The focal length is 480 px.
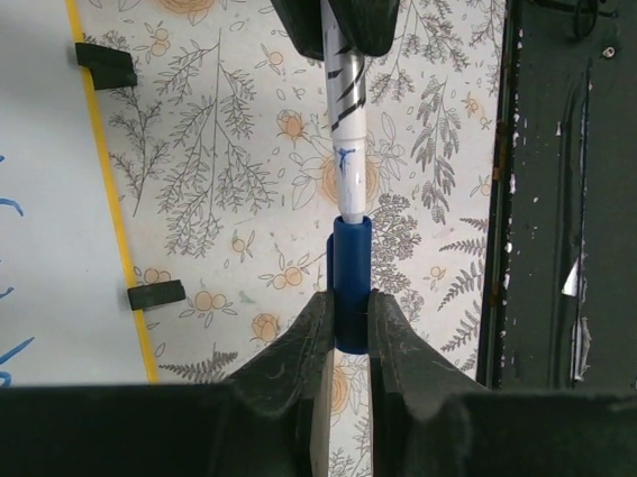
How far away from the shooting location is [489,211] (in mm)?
352

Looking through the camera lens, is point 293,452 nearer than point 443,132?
Yes

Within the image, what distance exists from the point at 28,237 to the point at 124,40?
0.150m

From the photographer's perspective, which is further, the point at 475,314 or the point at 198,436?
the point at 475,314

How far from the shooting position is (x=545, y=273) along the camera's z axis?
35.3 centimetres

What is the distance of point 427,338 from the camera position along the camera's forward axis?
1.121ft

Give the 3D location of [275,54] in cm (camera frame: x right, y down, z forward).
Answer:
(-2.9, -12.8, 34.1)

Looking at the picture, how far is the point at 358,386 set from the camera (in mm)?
334

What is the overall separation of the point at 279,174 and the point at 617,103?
275mm

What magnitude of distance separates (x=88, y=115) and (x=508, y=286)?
302 millimetres

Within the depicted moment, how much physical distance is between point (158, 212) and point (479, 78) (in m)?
0.251

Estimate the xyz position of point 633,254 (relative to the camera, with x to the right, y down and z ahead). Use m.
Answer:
(0.250, 0.012, 0.360)

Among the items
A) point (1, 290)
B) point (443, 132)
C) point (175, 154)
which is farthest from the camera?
point (443, 132)

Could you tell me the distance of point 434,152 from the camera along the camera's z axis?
0.350 metres

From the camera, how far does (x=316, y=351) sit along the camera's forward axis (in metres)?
0.095

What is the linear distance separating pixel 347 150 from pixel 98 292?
0.206 m

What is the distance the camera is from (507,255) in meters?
0.351

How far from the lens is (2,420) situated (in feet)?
0.116

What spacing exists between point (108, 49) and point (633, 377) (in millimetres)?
435

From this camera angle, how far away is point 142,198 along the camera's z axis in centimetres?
32.5

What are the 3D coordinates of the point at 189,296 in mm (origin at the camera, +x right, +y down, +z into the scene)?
(-84, 38, 325)

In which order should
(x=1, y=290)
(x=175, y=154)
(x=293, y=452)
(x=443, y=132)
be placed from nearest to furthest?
(x=293, y=452) < (x=1, y=290) < (x=175, y=154) < (x=443, y=132)

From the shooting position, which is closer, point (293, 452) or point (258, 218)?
point (293, 452)
